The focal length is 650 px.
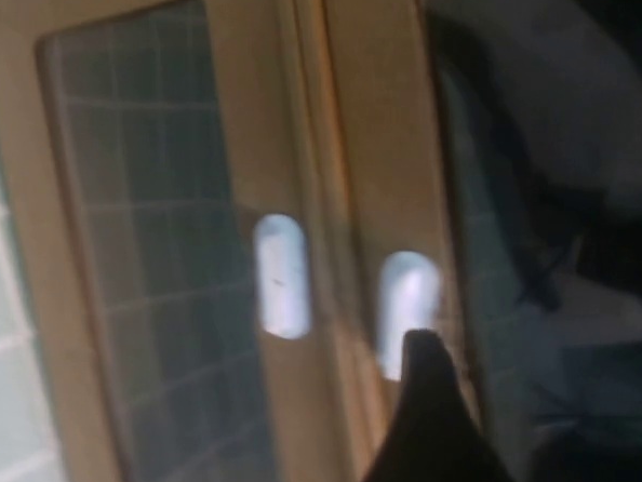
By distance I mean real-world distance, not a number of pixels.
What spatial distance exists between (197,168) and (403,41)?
83mm

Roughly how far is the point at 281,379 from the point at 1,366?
0.118m

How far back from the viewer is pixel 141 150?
0.231 m

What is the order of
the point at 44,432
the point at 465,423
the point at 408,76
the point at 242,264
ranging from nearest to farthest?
1. the point at 465,423
2. the point at 408,76
3. the point at 242,264
4. the point at 44,432

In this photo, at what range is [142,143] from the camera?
0.757 feet

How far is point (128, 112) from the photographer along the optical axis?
0.759 feet

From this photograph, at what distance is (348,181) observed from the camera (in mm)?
194

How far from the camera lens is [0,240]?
0.850ft

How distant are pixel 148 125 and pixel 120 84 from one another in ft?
0.059

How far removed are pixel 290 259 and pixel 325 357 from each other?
33mm

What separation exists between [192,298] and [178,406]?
0.139ft

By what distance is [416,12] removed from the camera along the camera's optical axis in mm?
179

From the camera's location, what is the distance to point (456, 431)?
0.080 m

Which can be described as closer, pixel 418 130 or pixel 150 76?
pixel 418 130

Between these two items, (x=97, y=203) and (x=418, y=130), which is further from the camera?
(x=97, y=203)

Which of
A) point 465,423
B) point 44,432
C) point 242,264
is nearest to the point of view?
point 465,423

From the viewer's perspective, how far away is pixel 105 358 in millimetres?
250

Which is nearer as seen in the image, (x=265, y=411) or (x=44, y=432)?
(x=265, y=411)

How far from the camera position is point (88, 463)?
0.264 metres

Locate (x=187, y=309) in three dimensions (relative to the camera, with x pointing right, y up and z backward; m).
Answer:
(-0.048, -0.025, -0.233)

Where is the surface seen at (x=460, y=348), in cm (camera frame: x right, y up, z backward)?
(4.1, -3.1, -19.0)

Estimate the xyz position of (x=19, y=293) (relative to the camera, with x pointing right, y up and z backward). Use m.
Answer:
(-0.121, -0.021, -0.263)
